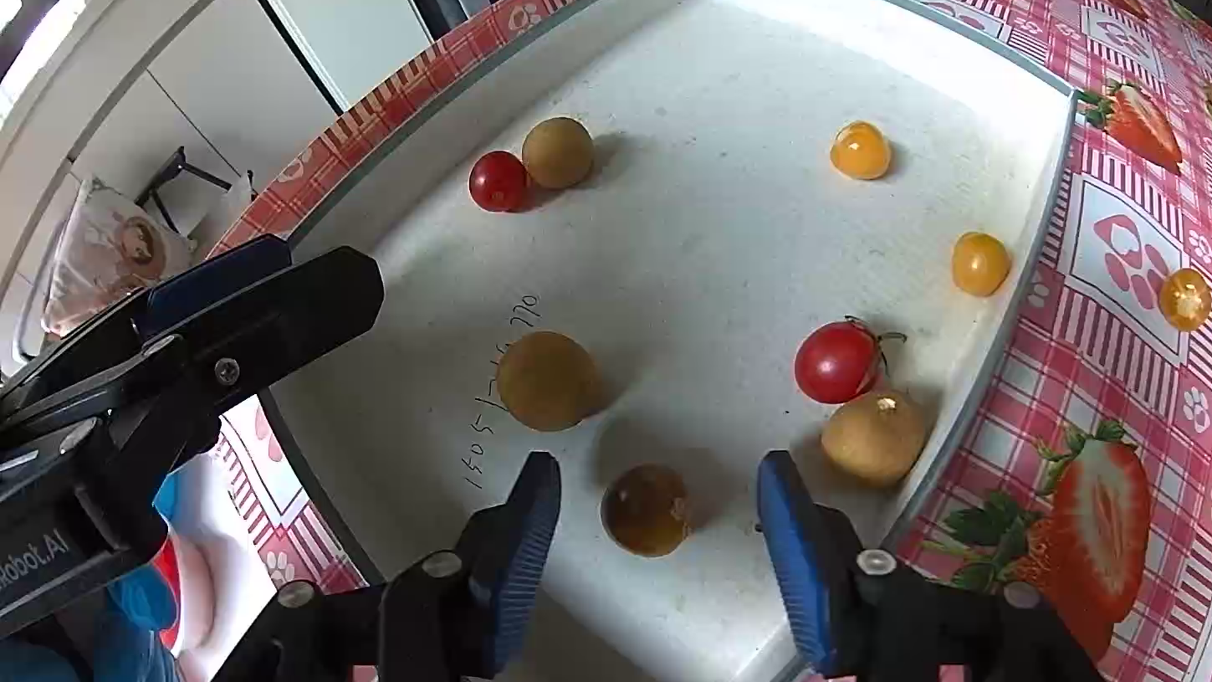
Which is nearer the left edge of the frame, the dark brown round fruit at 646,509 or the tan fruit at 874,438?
The dark brown round fruit
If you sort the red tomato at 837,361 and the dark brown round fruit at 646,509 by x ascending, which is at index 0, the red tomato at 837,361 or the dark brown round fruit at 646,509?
The dark brown round fruit
